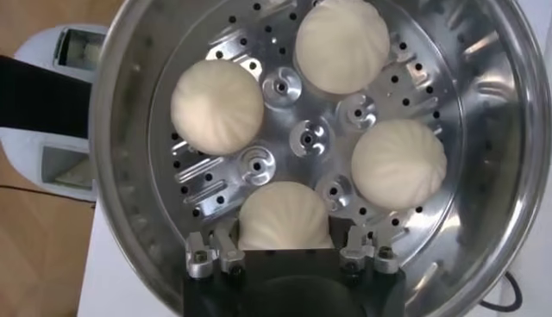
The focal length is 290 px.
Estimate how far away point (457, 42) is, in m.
0.222
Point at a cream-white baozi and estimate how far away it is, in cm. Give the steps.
Location: (399, 158)
Opposite edges: (398, 120), (398, 209)
Apparent size = 209 - 120 = 89 px
Actual size ≈ 7.3 cm
Distance = focal length · actual size / apparent size = 290 · 7.3 / 89 = 23.8 cm
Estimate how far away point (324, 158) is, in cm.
25.6
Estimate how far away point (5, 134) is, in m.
0.891
